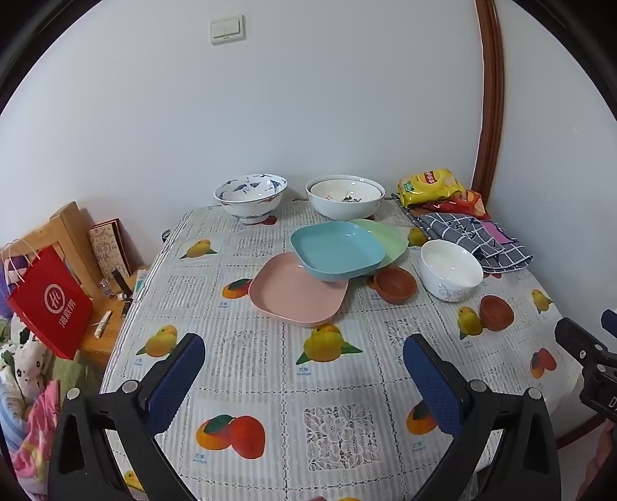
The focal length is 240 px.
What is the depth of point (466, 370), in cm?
25.1
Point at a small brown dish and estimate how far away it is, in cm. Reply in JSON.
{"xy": [496, 312], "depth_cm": 30.5}
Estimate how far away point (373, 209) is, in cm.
50.7
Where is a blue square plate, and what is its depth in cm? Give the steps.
Location: (335, 251)
Edges: (299, 258), (379, 242)
Span in the image = sqrt((379 - 299)^2 + (258 - 242)^2) = 82 px
True span: about 13.7 cm
Distance = focal length * true span / span in the image = 240 * 13.7 / 82 = 40.1 cm
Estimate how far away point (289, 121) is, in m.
0.537
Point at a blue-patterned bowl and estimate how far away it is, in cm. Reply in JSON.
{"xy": [245, 192], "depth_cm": 60.5}
